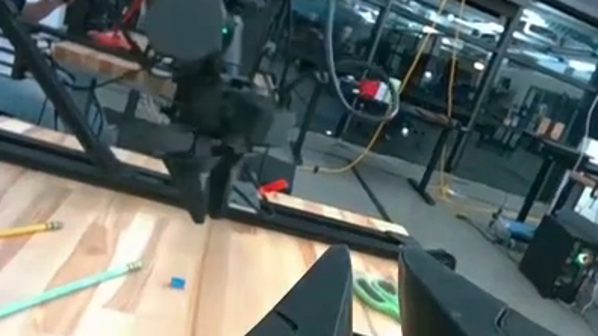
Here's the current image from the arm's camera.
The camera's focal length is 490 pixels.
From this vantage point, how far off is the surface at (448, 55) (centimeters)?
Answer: 454.8 centimeters
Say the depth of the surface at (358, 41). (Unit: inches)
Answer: 177.7 inches
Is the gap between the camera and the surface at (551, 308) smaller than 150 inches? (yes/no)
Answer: yes
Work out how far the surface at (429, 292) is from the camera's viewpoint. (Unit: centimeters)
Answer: 8.4 centimeters
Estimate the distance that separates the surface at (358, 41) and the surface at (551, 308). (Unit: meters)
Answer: 2.758 meters
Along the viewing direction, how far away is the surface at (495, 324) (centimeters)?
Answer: 6.9 centimeters
